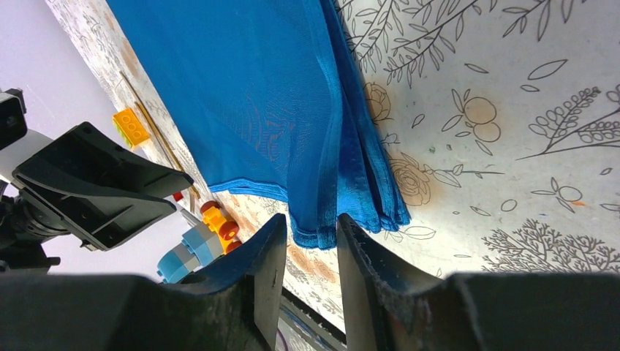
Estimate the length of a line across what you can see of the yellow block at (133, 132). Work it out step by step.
True span ≈ 6.7 cm
Edges: (119, 113), (141, 144)
Span in pixels = √((141 - 119)² + (144 - 113)²) = 38 px
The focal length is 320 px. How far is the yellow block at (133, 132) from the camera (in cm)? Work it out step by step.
Depth = focal length × true span / span in pixels = 320 × 6.7 / 38 = 56.4 cm
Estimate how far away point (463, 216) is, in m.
0.133
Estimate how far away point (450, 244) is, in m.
0.149
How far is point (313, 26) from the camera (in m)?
0.128
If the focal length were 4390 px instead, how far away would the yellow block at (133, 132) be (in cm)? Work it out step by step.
Depth = focal length × true span / span in pixels = 4390 × 6.7 / 38 = 774.0 cm
